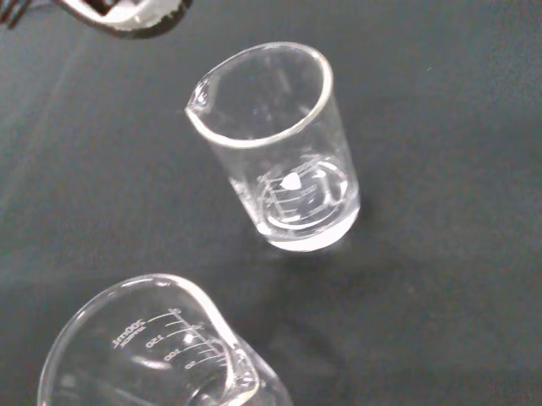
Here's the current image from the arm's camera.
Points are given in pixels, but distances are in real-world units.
Pixel x=307, y=329 and pixel x=57, y=182 are 24.2 cm apart.
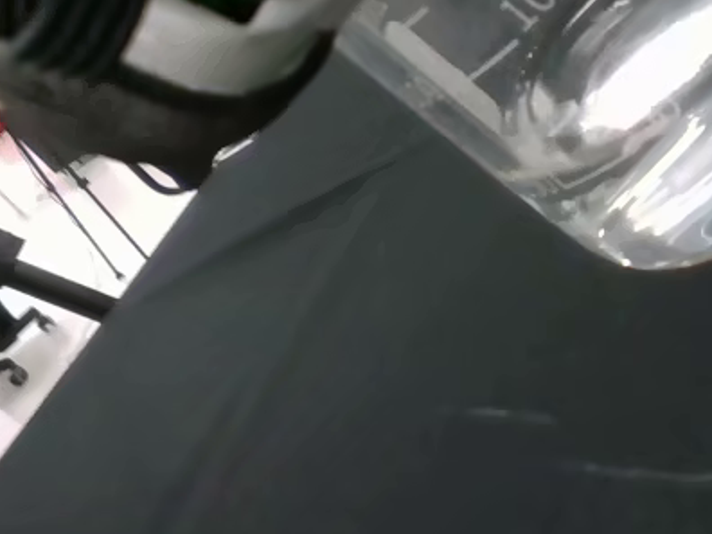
Pixel x=439, y=254 and pixel x=311, y=214 are 16.2 cm apart.
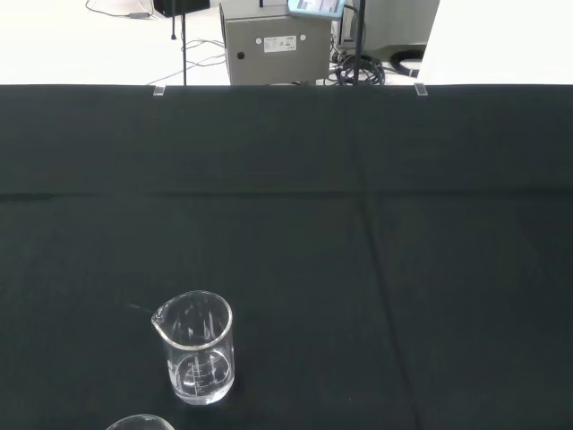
Pixel x=137, y=412 and pixel x=205, y=15 are 291.0 cm apart.
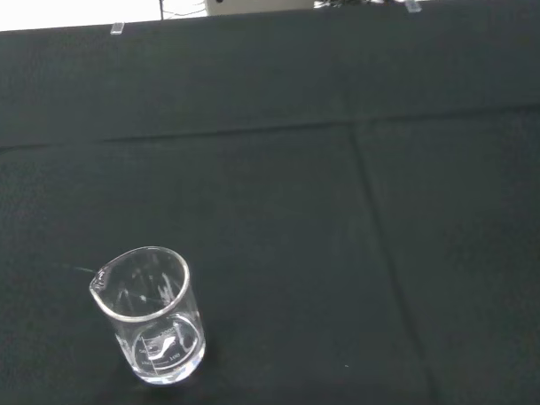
Pixel x=66, y=199 and pixel x=68, y=195 are 0.8 cm apart.
